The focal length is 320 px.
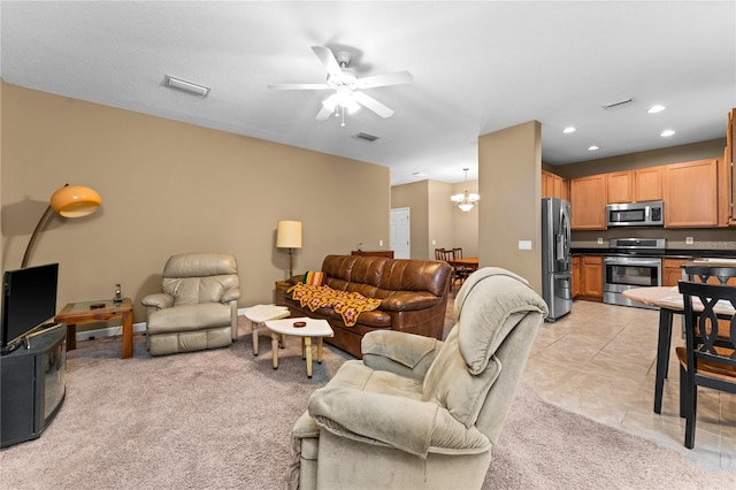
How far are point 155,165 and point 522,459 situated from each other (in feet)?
16.1

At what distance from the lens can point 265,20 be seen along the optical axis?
2.39 metres

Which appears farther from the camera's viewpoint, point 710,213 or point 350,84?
point 710,213

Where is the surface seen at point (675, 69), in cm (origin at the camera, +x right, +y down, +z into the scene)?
(292, -166, 304)

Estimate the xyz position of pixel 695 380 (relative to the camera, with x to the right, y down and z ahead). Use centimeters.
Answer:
(182, 75, 178)

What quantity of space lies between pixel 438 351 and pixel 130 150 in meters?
4.44

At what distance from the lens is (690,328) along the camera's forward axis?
5.75ft

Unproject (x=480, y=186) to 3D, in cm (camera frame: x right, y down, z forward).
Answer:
(170, -88, 488)

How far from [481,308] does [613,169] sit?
6.71 m

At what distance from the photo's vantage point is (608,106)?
12.7 ft

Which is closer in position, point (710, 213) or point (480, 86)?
point (480, 86)

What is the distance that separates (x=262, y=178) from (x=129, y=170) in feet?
5.64

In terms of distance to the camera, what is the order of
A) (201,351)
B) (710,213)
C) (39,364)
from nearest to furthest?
(39,364), (201,351), (710,213)

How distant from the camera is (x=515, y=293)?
1182mm

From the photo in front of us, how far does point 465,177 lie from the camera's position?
26.4 feet

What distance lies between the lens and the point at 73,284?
3.70 metres

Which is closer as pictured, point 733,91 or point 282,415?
point 282,415

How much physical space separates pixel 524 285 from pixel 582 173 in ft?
21.8

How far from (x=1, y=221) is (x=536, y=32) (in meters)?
5.37

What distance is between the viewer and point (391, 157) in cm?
616

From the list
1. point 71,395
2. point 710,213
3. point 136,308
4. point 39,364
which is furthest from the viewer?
point 710,213

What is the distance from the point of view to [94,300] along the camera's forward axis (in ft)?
12.4

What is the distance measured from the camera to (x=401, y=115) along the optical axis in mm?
4172
